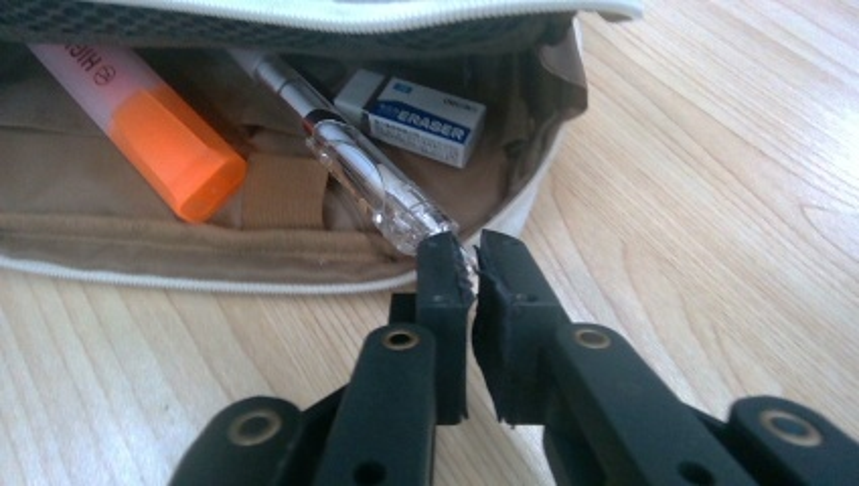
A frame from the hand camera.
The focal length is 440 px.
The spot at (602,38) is 0 millimeters above the table.
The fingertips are 18 millimeters off the table.
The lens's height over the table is 124 millimeters.
